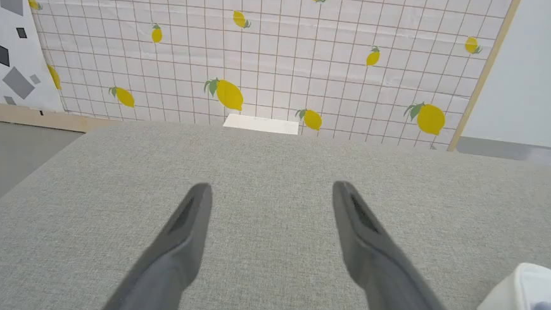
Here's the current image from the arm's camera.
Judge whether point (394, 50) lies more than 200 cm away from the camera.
No
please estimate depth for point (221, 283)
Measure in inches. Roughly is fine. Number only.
9
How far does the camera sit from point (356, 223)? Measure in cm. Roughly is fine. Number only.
11
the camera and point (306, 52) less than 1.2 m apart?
Yes
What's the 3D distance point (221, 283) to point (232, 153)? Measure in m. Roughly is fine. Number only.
0.19
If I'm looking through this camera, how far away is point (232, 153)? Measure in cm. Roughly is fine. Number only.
39
